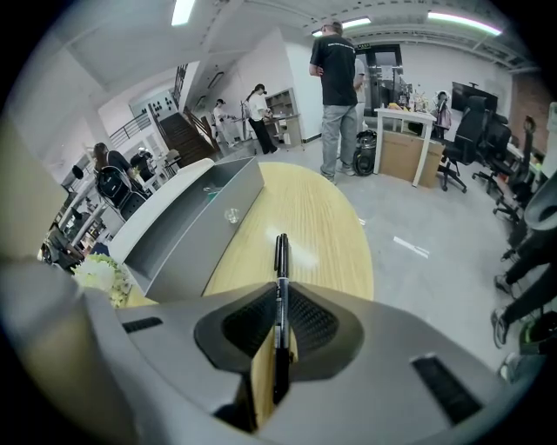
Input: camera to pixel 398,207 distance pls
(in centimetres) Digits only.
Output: 95.9
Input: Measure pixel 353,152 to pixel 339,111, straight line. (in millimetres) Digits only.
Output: 509
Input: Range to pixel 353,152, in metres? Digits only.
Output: 1.282
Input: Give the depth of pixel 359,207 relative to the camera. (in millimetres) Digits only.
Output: 1085
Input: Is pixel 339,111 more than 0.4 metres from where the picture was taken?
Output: yes
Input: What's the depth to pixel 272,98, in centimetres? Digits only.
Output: 251.7
